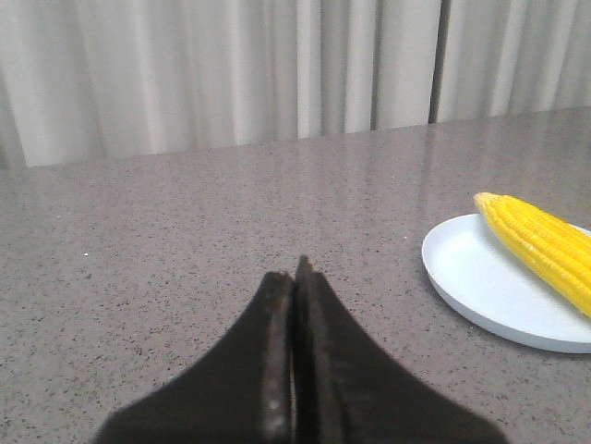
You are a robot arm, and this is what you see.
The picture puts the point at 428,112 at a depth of 32.3in.
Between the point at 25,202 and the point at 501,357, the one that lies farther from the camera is the point at 25,202.
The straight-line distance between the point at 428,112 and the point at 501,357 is 22.8in.
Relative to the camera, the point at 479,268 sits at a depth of 16.1in.
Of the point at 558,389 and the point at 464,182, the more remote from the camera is the point at 464,182.
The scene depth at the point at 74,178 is 25.0in.
